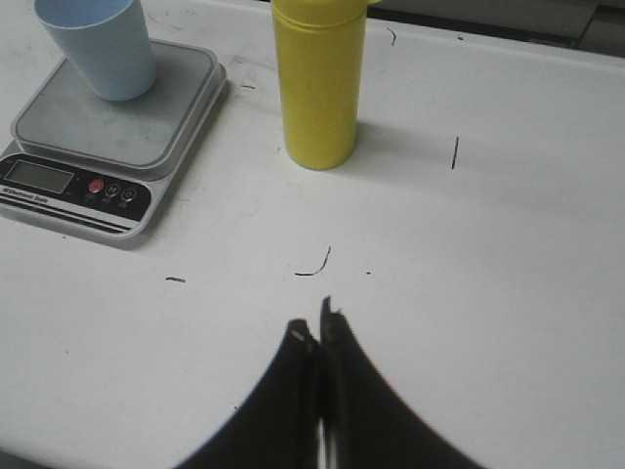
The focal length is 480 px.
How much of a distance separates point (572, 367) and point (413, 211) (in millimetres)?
159

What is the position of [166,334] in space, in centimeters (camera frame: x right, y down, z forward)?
(-10.3, 8.1, 34.9)

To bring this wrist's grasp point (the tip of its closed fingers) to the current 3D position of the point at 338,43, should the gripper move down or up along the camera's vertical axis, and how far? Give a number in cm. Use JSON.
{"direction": "up", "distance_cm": 14.8}

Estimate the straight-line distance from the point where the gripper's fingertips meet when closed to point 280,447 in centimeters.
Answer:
5.2

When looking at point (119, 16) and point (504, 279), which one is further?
point (504, 279)

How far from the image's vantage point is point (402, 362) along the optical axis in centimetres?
33.6

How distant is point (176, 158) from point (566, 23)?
1.345 feet

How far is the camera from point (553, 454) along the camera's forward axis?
30.3 centimetres

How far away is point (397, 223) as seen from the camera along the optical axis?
39.6 cm

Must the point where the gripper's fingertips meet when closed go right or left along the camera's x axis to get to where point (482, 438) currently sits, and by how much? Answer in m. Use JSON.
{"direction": "right", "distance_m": 0.107}

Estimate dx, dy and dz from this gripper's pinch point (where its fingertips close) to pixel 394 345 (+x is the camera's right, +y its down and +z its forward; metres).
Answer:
(0.057, 0.055, 0.226)

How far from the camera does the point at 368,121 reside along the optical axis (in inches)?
17.87

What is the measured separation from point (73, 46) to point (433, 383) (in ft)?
1.146

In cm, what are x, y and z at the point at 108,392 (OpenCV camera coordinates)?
(-13.6, 11.4, 32.8)

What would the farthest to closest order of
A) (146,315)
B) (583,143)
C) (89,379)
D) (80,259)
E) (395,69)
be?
(395,69) → (583,143) → (80,259) → (146,315) → (89,379)

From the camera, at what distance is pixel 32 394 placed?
328 mm

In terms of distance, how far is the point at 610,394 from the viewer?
0.322 meters

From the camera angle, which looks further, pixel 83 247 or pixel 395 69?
pixel 395 69

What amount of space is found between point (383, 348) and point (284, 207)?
140mm

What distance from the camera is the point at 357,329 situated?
0.349 m

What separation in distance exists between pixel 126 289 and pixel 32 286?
0.235ft

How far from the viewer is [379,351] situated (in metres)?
0.340

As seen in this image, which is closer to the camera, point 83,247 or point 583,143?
point 83,247

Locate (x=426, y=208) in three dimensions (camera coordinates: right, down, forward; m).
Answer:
(0.098, -0.012, 0.403)

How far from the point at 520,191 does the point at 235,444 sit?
15.62 inches

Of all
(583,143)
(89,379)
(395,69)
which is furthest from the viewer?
(395,69)

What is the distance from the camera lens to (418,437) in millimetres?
67
